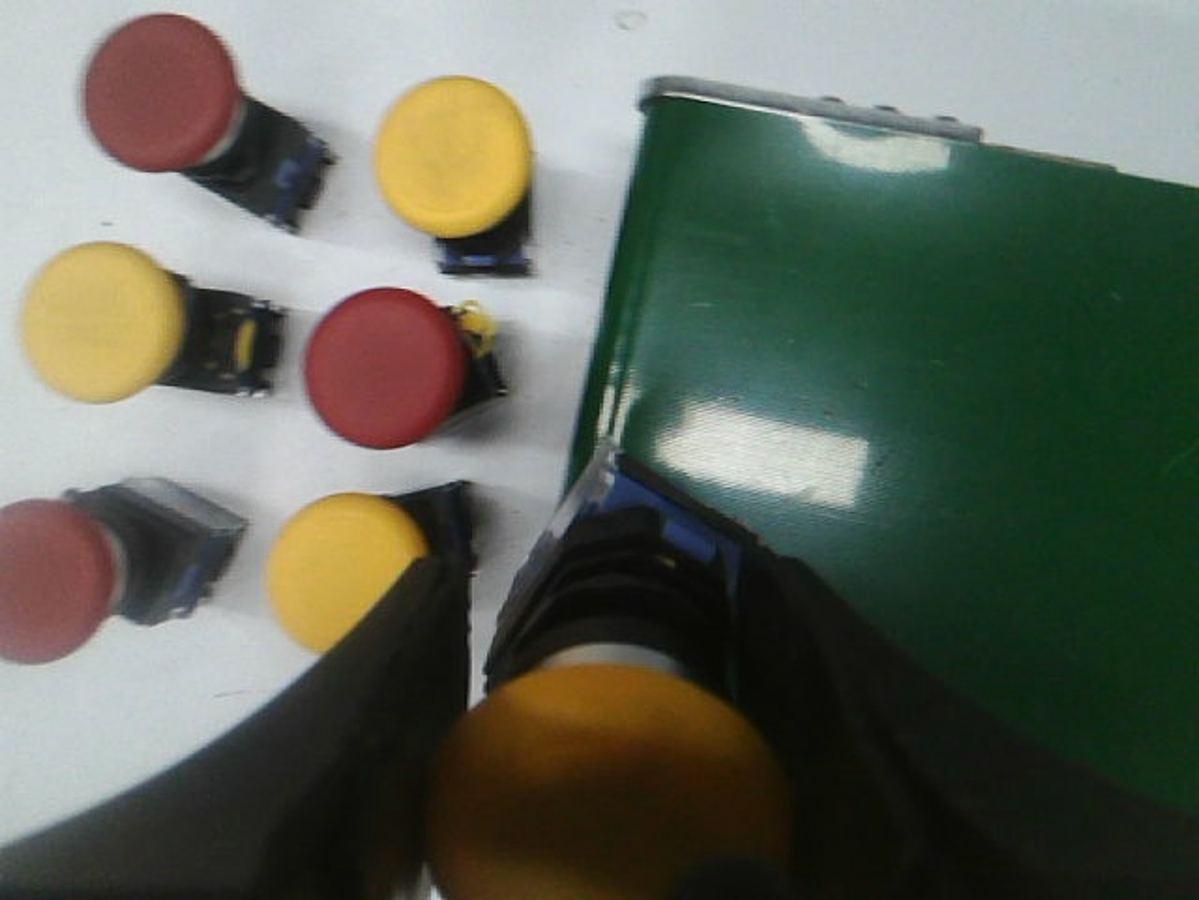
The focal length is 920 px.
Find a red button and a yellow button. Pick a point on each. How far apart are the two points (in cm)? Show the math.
Red button: pixel (160, 85), depth ≈ 21.8 cm
Yellow button: pixel (105, 317), depth ≈ 21.6 cm
Difference in the image plane ≈ 5.6 cm
Depth difference = 21.8 − 21.6 = 0.2 cm
Straight-line distance = √(difference in the image plane² + depth difference²) = √(5.6² + 0.2²) = 5.6 cm
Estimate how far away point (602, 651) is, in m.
0.10
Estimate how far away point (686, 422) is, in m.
0.22
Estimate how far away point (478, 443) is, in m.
0.29
